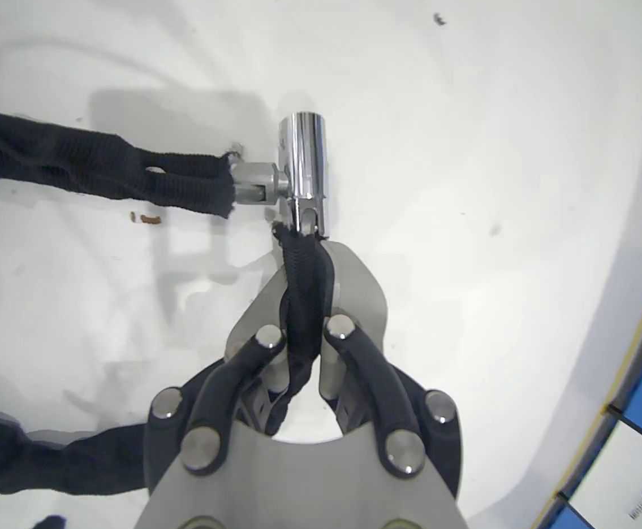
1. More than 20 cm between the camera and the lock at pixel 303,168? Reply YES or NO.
NO
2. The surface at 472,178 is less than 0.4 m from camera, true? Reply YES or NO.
YES
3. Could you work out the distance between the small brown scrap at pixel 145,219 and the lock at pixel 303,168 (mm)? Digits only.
73
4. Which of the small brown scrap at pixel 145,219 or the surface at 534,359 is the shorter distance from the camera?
small brown scrap at pixel 145,219
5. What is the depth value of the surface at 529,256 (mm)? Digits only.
214
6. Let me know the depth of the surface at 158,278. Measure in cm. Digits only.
12
